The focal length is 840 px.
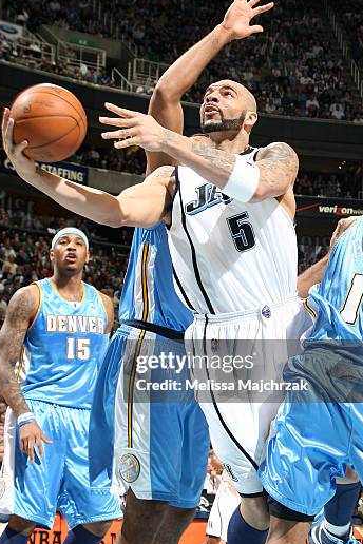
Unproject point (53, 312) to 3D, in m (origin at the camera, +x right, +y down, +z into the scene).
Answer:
(-0.83, 0.26, 5.38)

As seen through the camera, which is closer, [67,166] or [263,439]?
[263,439]

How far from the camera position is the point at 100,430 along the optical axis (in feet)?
13.3

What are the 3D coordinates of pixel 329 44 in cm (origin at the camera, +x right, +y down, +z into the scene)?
(532, -816, 2996)

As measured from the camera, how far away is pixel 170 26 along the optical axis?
28632 mm

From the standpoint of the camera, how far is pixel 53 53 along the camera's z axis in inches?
927

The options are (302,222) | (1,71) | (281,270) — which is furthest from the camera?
(302,222)

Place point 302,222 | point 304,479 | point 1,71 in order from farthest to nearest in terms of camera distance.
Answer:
point 302,222 → point 1,71 → point 304,479

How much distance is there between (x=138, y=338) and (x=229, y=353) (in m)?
0.58

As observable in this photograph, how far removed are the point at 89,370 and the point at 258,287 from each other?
2.14 m

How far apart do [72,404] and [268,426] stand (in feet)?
7.09

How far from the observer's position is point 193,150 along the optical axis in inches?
128

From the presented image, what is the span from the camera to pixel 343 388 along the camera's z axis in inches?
123

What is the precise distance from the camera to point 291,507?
2.98 m

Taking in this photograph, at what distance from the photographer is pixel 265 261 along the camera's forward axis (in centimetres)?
357

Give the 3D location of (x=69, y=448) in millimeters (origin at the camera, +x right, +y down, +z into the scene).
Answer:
(-691, 1087, 5141)

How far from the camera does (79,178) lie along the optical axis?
2321cm

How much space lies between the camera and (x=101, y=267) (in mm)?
21277

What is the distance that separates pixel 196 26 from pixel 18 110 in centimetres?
2664

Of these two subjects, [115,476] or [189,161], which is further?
[115,476]

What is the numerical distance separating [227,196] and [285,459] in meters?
1.16

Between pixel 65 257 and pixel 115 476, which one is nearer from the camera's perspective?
pixel 115 476

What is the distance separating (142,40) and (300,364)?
84.7 feet
